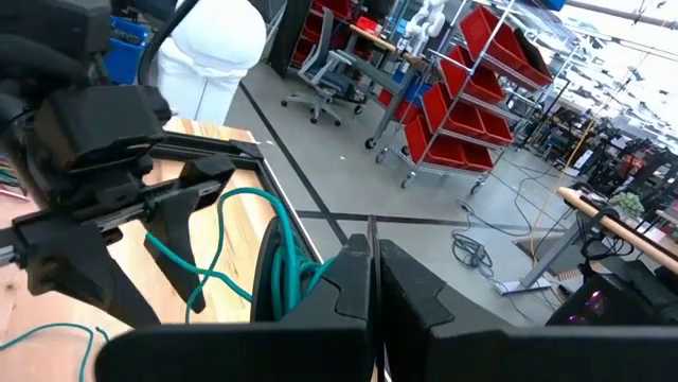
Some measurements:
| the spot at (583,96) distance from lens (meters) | 4.96 |
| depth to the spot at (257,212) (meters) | 0.59 |
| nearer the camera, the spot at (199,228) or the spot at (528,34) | spot at (199,228) |
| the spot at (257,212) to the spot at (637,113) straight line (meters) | 5.88 |
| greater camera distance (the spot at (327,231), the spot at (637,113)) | spot at (637,113) |
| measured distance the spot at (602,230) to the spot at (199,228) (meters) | 2.14 |
